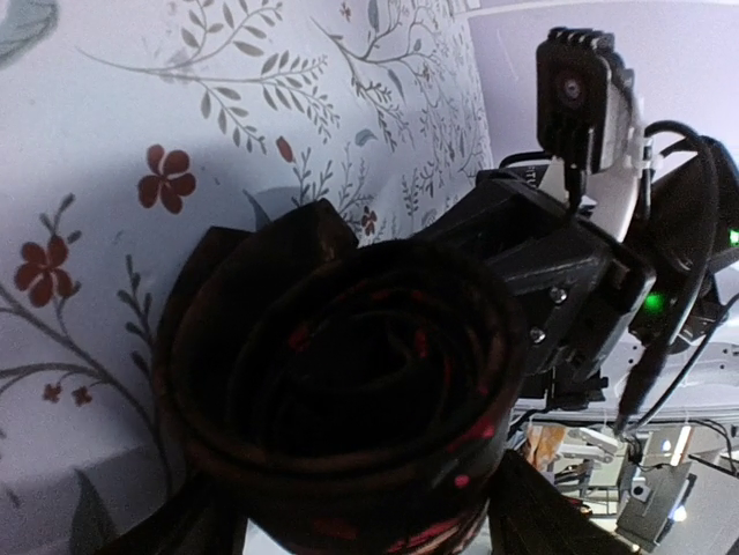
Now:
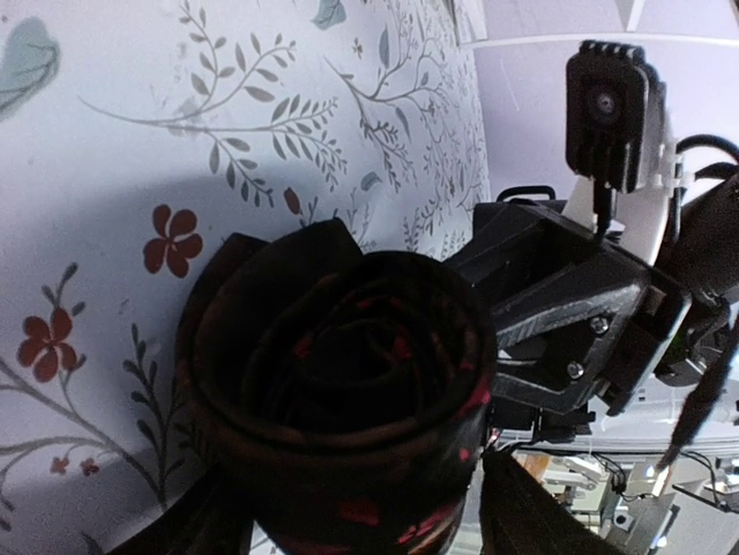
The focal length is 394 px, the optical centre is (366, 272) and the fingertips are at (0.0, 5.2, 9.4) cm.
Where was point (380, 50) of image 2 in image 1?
[369, 14]
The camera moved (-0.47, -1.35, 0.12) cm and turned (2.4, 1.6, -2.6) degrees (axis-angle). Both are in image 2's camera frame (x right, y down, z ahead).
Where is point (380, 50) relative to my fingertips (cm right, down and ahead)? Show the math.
In image 1: (369, 14)
Lens distortion: too large to triangulate
Estimated depth ≈ 18.7 cm
Right of the camera ≈ 0.8 cm
Down from the camera ≈ -11.8 cm
Offset = (right, down, depth) - fingertips = (0.8, -11.8, 18.7) - (0.0, 5.2, 9.4) = (0.8, -17.0, 9.3) cm
Would the fingertips close on that exact spot? no
